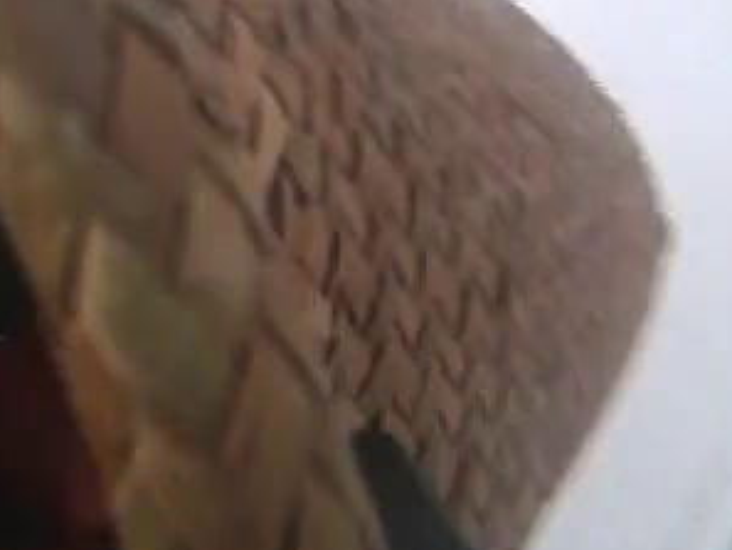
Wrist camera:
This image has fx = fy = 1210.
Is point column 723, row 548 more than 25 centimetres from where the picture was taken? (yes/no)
yes
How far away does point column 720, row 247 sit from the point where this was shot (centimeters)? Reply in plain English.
Along the camera's viewing axis, point column 720, row 247 is 51.2 centimetres out.
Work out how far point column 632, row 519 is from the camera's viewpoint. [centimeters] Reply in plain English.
Point column 632, row 519 has a depth from the camera of 46.8 centimetres.
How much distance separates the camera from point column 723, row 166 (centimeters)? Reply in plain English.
The range from the camera to point column 723, row 166 is 52.9 centimetres.
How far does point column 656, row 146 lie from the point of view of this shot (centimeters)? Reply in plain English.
In this image, the depth of point column 656, row 146 is roughly 54.0 centimetres.
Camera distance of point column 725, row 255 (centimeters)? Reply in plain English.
Relative to the camera, point column 725, row 255 sits at a depth of 50.9 centimetres.
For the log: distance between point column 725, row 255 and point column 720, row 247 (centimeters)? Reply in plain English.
The actual distance between point column 725, row 255 and point column 720, row 247 is close to 0.4 centimetres.
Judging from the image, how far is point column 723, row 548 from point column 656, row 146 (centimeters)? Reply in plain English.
As the crow flies, point column 723, row 548 to point column 656, row 146 is 17.5 centimetres.
